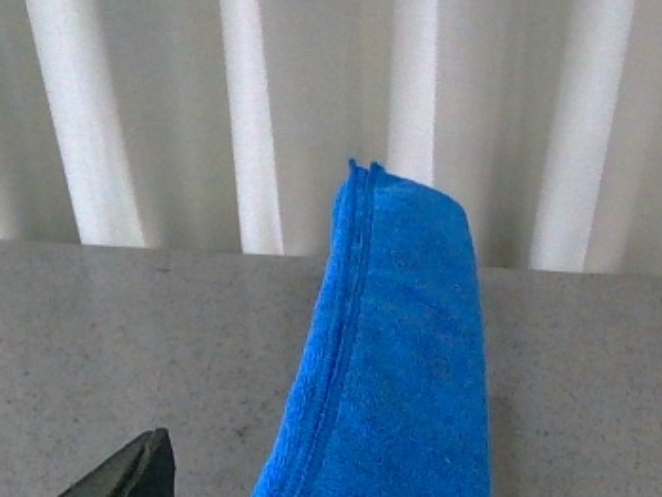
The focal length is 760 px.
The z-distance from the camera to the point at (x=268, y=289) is 26.8 in.
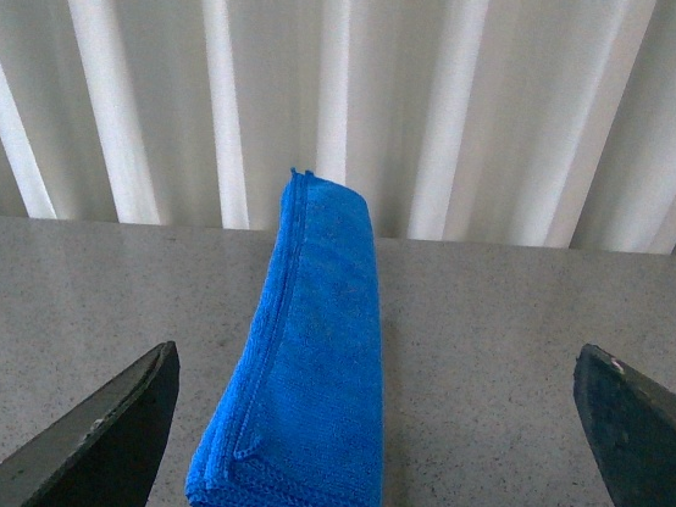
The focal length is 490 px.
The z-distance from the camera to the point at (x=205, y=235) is 27.6 in.
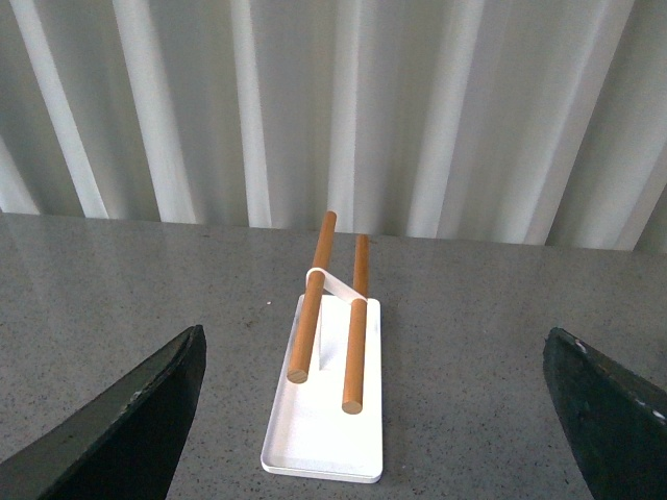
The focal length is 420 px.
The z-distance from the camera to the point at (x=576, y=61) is 21.7 in.
